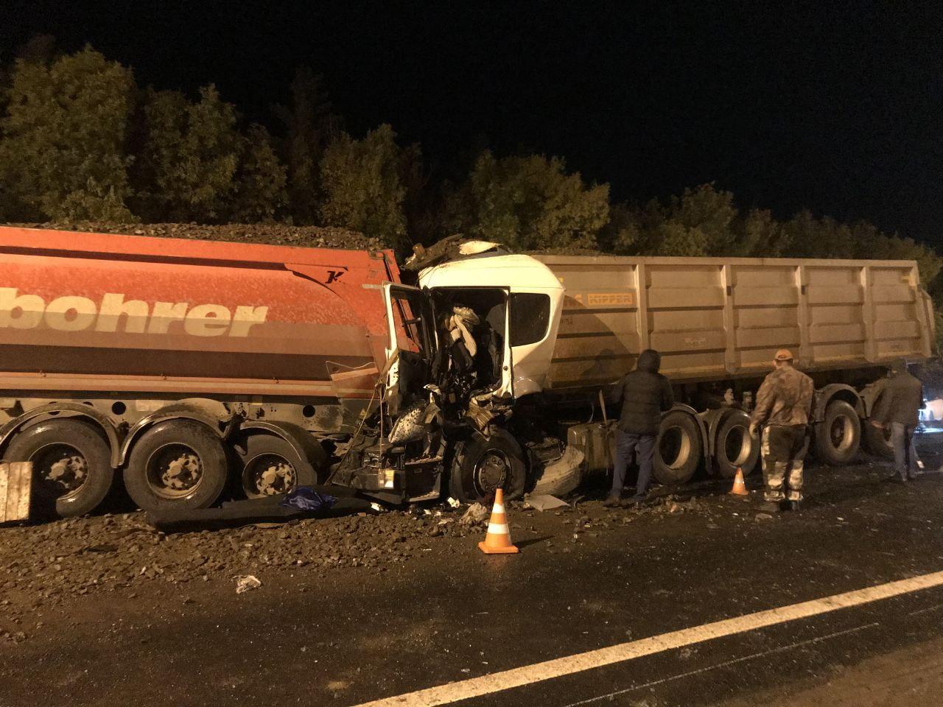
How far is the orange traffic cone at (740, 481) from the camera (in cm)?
773.0
